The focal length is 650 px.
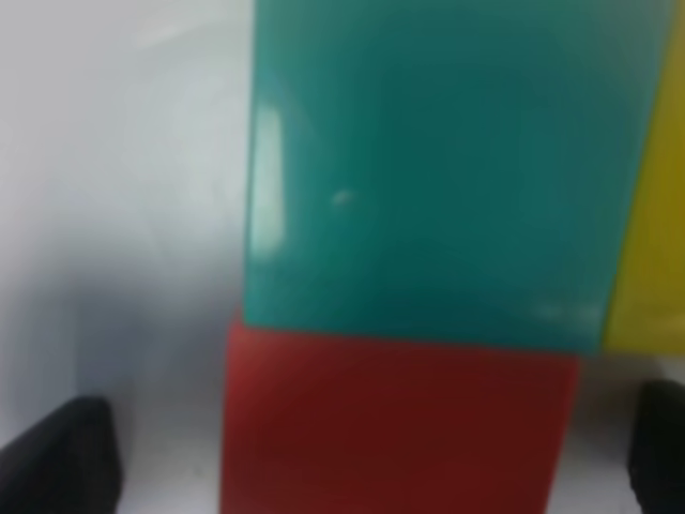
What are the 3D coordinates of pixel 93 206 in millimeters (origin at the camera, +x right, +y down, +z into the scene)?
(-41, -8, 106)

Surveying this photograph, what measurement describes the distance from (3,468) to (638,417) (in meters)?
0.104

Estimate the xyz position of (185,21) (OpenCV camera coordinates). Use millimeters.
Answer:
(-24, -35, 98)

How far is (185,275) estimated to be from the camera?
109 mm

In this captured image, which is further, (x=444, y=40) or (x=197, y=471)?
(x=197, y=471)

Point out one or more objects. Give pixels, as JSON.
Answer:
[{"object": "scattered blocks", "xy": [428, 269]}]

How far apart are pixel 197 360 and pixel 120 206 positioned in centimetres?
3.0

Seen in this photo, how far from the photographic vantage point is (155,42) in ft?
0.323

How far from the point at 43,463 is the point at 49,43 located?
0.062 meters

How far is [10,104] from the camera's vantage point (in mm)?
101

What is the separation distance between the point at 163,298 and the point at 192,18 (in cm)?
4.5

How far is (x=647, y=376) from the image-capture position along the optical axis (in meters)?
0.114

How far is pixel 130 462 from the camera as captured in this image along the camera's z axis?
12.1cm

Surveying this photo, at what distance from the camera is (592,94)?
3.31 inches

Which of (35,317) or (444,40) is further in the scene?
(35,317)

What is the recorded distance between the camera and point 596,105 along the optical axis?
0.085 meters

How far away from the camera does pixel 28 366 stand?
116mm
